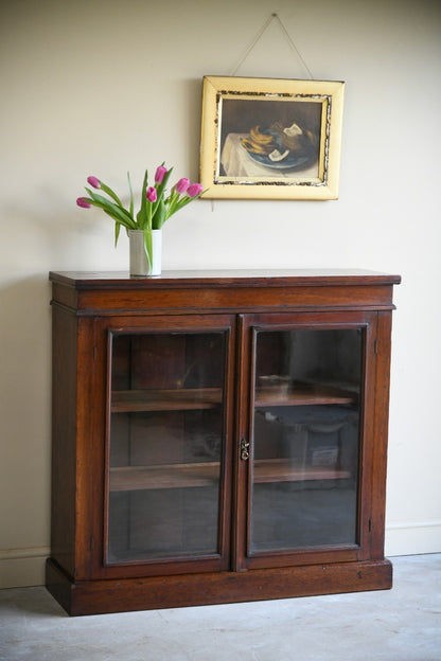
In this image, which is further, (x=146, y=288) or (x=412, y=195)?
(x=412, y=195)

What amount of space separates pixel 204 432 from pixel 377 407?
691mm

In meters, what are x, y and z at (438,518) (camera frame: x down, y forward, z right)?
(0.83, 4.25, 0.96)

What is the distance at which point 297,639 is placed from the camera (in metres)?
3.28

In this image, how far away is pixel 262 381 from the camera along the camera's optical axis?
3.55 meters

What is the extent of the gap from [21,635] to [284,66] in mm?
2334

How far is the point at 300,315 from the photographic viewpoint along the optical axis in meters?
3.54

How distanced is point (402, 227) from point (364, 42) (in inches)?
30.3

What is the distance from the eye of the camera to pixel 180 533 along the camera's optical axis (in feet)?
11.5

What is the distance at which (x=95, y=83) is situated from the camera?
142 inches

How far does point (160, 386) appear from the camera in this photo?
3438 millimetres

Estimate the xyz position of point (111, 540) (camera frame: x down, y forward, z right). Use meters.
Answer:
(0.75, 3.44, -0.39)

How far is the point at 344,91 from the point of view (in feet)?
12.7

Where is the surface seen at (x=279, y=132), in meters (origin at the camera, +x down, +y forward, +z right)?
(-0.78, 3.79, 0.23)

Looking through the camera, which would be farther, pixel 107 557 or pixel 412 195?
pixel 412 195

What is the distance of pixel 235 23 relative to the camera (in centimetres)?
373

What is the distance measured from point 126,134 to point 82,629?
71.3 inches

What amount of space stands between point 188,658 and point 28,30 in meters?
2.27

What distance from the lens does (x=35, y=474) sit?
3699mm

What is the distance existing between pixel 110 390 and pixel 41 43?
129cm
